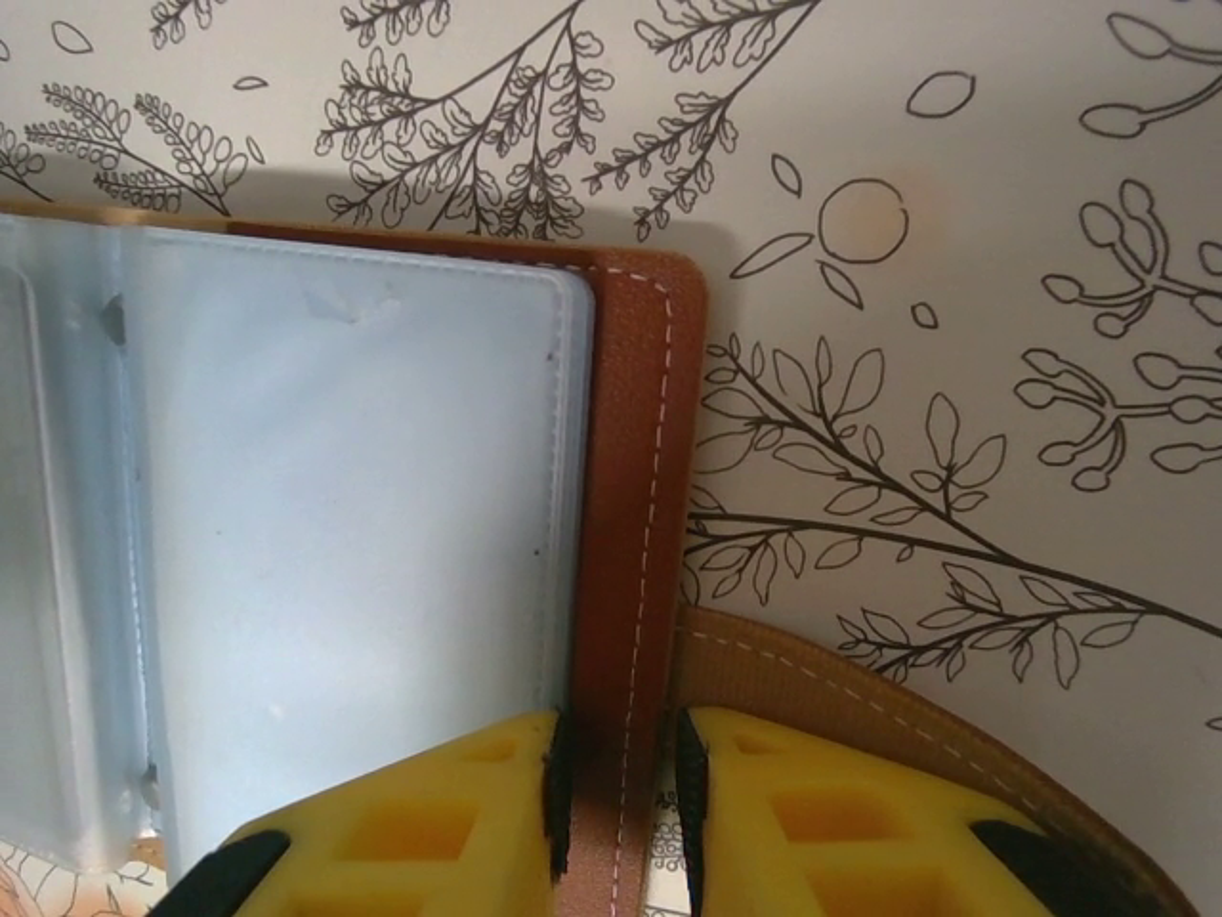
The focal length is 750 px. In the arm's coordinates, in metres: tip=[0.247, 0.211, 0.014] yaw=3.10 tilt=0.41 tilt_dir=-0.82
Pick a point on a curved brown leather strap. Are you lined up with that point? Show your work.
Curved brown leather strap: pixel (860, 709)
Where the gripper would land: (626, 742)
Error right in the image ≈ 0.029 m
Error up in the image ≈ 0.007 m
Image right, in the arm's axes = (cos(yaw), sin(yaw)) = (cos(3.10), sin(3.10)) = (-0.999, 0.042)
Image up, in the arm's axes = (-sin(yaw), cos(yaw)) = (-0.042, -0.999)
Move = error right × image right + error up × image up = 0.029 × (-0.999, 0.042) + 0.007 × (-0.042, -0.999) = (-0.029, -0.006) m
Target = tip + move = (0.247, 0.211) + (-0.029, -0.006) = (0.218, 0.205) m
Length of the move = √((-0.029)² + (-0.006)²) = 0.030 m
Lined up (within 0.02 m)? 0.030 ≥ 0.02, so no
